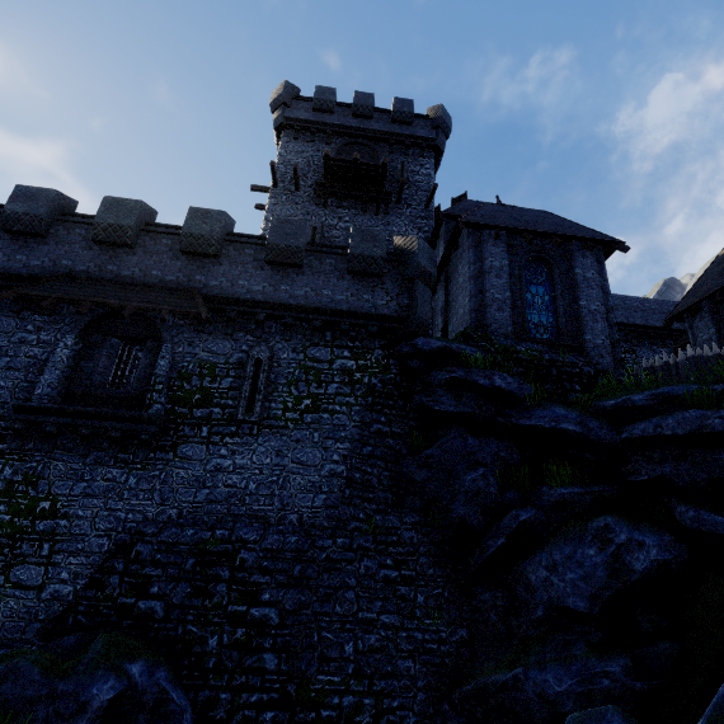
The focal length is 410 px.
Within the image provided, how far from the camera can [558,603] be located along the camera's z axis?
9.23 m

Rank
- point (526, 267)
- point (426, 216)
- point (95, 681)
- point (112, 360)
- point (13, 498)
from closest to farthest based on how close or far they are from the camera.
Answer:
1. point (95, 681)
2. point (13, 498)
3. point (112, 360)
4. point (526, 267)
5. point (426, 216)

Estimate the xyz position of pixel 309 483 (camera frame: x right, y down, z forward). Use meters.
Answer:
(-1.61, 3.77, 12.84)

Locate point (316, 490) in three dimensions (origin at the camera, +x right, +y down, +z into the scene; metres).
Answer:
(-1.36, 3.99, 12.78)

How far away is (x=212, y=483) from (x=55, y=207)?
11.5 m

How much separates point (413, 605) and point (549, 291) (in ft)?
41.2

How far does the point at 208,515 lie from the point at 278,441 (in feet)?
9.40

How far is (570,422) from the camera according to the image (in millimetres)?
11545

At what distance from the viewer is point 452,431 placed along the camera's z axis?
12.8 metres

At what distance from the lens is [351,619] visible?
11.1 metres

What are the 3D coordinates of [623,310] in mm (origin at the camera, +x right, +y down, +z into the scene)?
(20015, -3956, 30260)

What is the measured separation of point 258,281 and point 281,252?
53.1 inches

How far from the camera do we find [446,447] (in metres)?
12.7

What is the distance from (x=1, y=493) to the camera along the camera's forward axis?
12134mm

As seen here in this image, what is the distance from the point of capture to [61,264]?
14.4m

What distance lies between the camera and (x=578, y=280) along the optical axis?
16005mm

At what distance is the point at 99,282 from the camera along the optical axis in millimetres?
14068

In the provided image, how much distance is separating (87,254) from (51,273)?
126 cm

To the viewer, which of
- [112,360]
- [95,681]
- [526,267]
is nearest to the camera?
[95,681]

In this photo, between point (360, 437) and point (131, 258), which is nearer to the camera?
point (360, 437)

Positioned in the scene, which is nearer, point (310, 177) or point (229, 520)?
point (229, 520)

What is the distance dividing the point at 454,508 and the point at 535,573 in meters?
2.56
